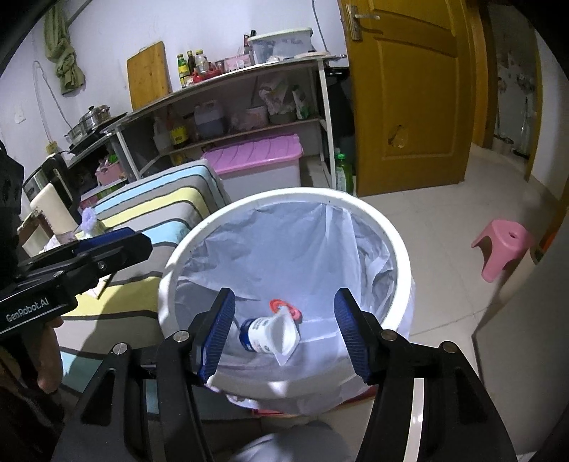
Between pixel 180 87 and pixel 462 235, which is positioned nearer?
pixel 462 235

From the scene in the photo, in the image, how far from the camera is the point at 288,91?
969mm

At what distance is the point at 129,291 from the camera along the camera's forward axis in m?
0.205

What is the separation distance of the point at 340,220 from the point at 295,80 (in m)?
1.136

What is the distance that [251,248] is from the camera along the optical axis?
0.305m

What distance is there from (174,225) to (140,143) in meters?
1.099

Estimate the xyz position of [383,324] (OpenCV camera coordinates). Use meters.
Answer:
(0.070, 0.059, 0.131)

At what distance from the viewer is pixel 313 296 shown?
12.66 inches

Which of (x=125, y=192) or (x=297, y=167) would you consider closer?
(x=125, y=192)

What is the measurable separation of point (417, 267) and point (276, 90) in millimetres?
1028

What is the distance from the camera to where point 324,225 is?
0.277 meters

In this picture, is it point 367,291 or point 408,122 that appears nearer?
point 367,291

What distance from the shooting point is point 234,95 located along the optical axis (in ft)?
3.540

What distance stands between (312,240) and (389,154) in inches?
36.34

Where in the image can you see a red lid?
(285, 307)

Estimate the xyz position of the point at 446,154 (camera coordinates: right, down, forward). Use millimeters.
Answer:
(958, -493, 943)

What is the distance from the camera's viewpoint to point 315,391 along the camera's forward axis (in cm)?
10.9

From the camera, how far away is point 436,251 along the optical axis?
0.775 metres

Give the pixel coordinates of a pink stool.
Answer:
(505, 245)
